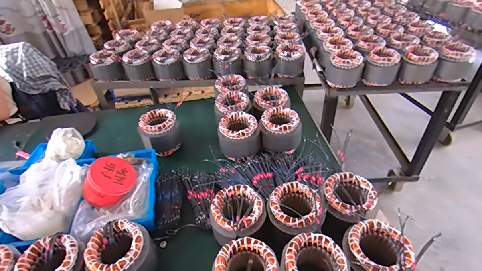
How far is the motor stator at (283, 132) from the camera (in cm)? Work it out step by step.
Endpoints: (280, 106), (280, 152)
Physical size ≈ 16.9 cm
Size in the image = 152 - 106 = 46 px
Focal length ≈ 270 px
Depth = focal length * physical size / size in the image = 270 * 16.9 / 46 = 99.2 cm
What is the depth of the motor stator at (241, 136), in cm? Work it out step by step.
Endpoints: (237, 111), (237, 160)
Physical size ≈ 17.7 cm
Size in the image = 160 - 111 = 49 px
Depth = focal length * physical size / size in the image = 270 * 17.7 / 49 = 97.5 cm
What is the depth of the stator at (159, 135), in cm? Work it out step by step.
Endpoints: (159, 108), (159, 156)
Physical size ≈ 18.3 cm
Size in the image = 156 - 108 = 48 px
Depth = focal length * physical size / size in the image = 270 * 18.3 / 48 = 102.9 cm
